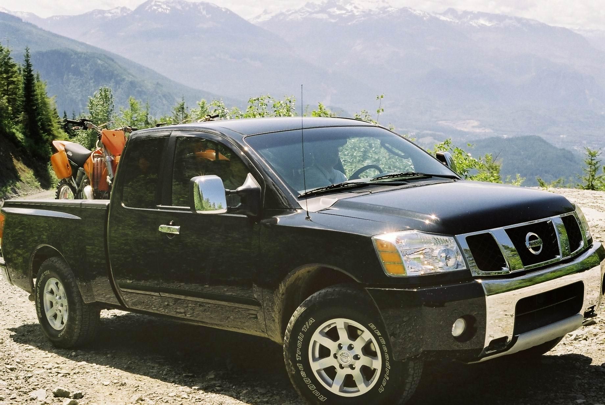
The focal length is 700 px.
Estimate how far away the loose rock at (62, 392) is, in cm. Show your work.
Endpoints: (52, 391), (70, 393)
Real span ~ 13.1 cm
Apparent span = sqrt((70 - 52)**2 + (393 - 391)**2) = 18 px
Distance from the camera = focal length * real span / apparent span = 700 * 13.1 / 18 = 509.4 cm
